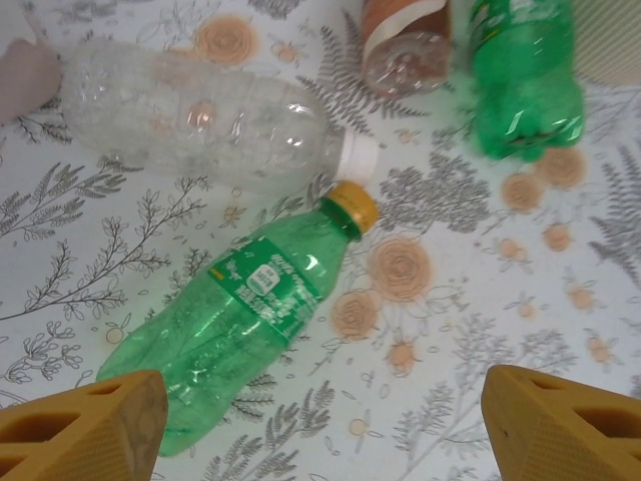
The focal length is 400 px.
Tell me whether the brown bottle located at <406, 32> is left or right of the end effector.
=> right
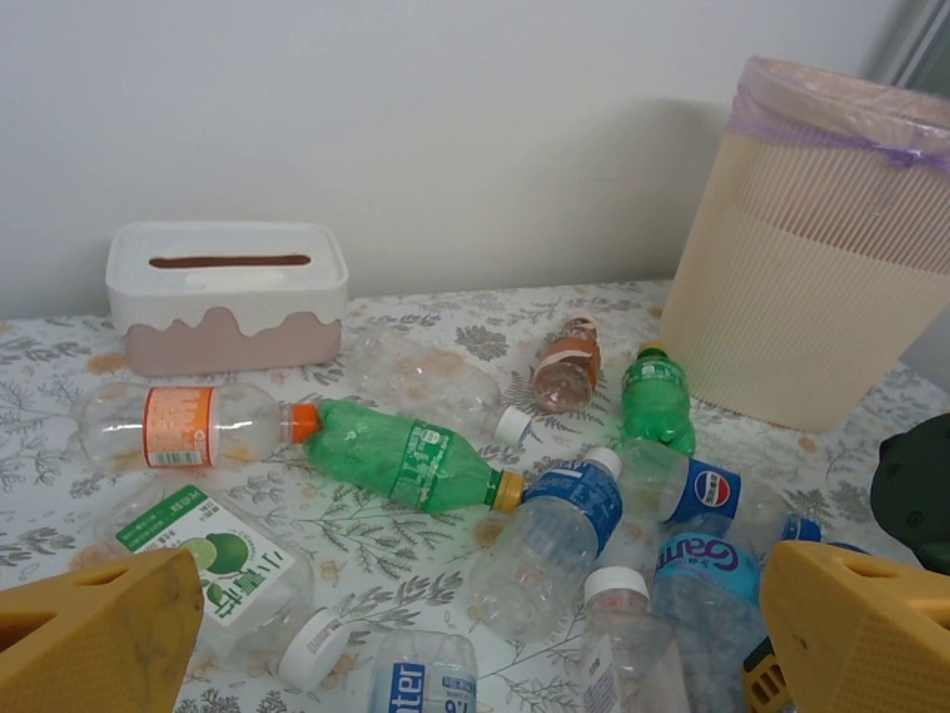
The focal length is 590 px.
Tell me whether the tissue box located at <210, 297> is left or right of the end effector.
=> left
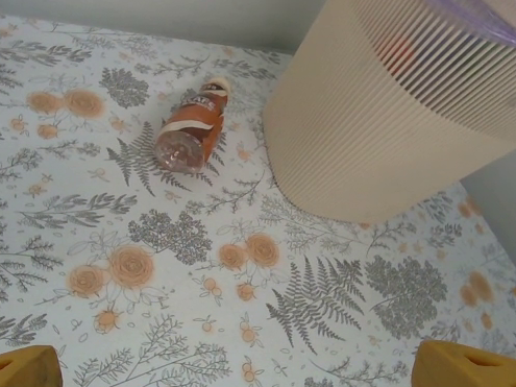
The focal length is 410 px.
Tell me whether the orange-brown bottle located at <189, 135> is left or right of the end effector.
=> left
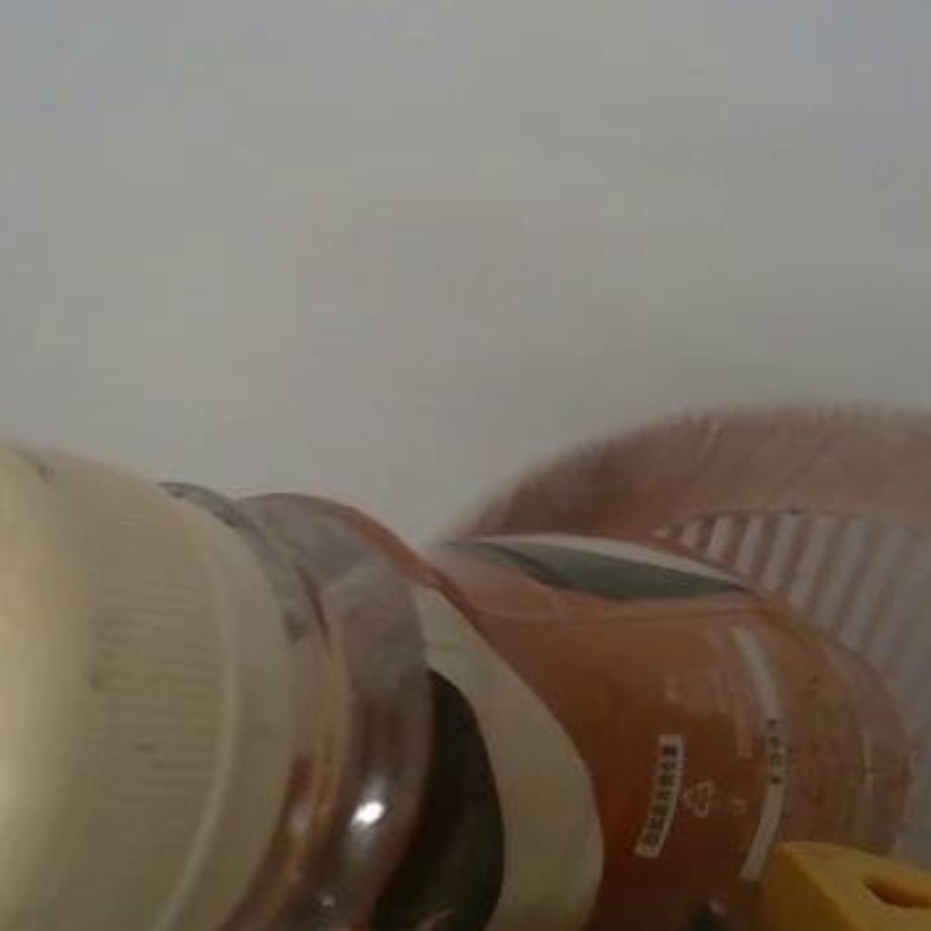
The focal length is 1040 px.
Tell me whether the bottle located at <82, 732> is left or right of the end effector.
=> left
